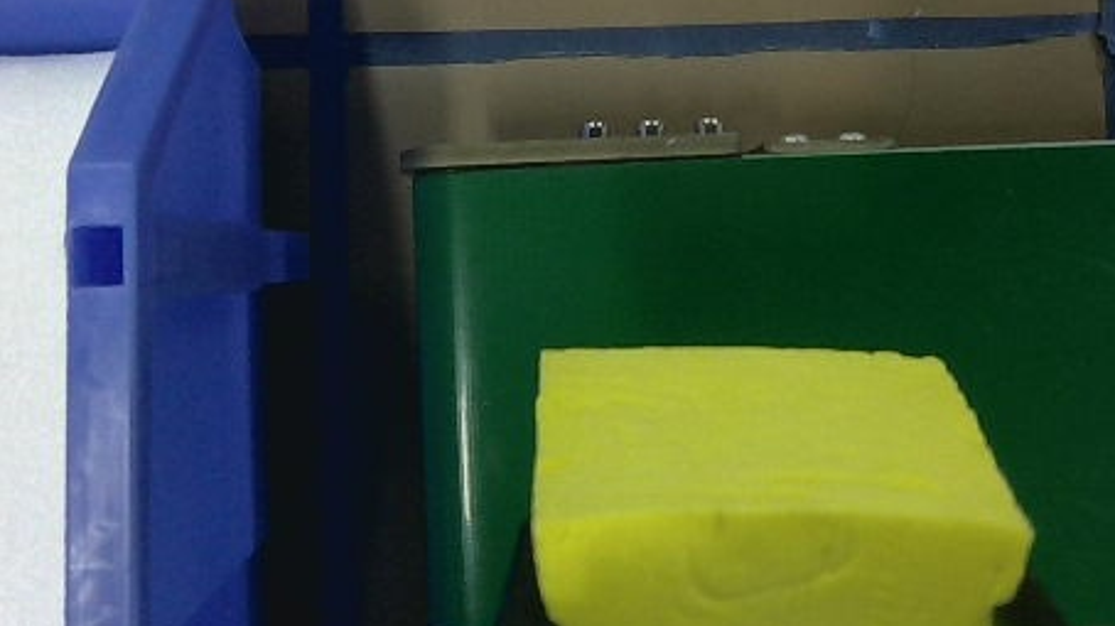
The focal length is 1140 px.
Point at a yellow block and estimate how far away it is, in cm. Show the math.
Pixel: (779, 536)
Edge pixels: (536, 553), (1027, 553)
Size in pixels = 1027 - 536 = 491 px
Physical size ≈ 5.4 cm
Depth = focal length × physical size / size in pixels = 1140 × 5.4 / 491 = 12.5 cm
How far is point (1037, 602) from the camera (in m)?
0.126
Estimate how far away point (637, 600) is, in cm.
12.4
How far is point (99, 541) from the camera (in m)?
0.188
